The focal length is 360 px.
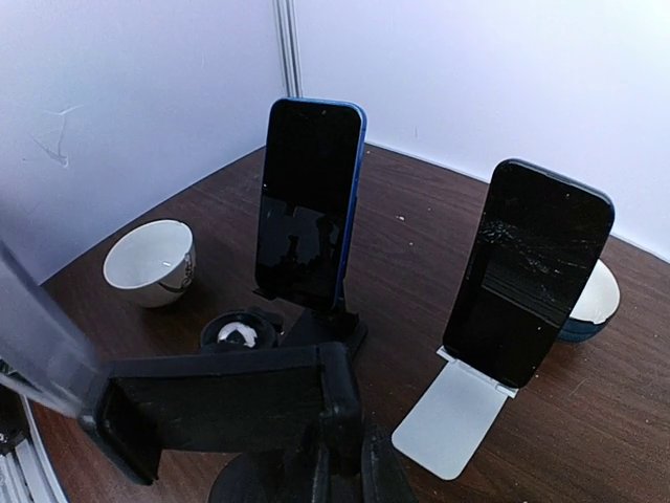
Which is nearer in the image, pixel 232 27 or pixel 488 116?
pixel 488 116

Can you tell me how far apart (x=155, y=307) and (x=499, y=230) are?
383mm

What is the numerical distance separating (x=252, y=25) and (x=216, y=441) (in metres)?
0.763

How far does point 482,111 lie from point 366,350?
1.436ft

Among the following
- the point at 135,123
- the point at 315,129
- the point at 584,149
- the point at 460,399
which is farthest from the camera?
the point at 135,123

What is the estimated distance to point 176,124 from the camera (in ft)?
1.962

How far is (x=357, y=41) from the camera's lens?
608mm

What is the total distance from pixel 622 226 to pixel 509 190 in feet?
1.519

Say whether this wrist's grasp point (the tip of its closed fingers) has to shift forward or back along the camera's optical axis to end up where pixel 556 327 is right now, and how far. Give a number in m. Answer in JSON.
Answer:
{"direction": "forward", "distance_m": 0.088}

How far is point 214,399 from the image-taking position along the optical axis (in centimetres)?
8.9

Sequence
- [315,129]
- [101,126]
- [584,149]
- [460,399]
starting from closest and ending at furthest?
[315,129] < [460,399] < [584,149] < [101,126]

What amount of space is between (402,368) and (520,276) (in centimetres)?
17.1

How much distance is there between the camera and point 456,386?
11.58 inches

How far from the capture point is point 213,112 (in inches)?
25.71

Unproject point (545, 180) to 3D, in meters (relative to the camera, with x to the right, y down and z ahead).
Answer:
(0.105, -0.035, 0.159)

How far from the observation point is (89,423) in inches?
2.86

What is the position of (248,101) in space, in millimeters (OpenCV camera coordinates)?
(-199, -321, 710)

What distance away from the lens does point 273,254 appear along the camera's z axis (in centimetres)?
26.3

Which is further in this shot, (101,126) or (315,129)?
(101,126)

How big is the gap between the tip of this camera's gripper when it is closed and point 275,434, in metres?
0.021

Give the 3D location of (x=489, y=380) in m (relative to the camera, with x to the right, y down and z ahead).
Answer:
(0.137, 0.121, 0.293)

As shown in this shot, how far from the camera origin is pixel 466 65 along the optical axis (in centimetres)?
50.5

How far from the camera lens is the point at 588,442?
23.5 cm

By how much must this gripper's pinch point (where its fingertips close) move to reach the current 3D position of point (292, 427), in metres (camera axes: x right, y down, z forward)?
(-0.015, -0.004, 0.000)

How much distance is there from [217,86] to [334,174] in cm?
55.1

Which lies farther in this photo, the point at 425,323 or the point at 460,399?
the point at 425,323

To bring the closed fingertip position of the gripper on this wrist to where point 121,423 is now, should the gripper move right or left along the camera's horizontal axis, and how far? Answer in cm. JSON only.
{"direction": "left", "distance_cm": 6.6}
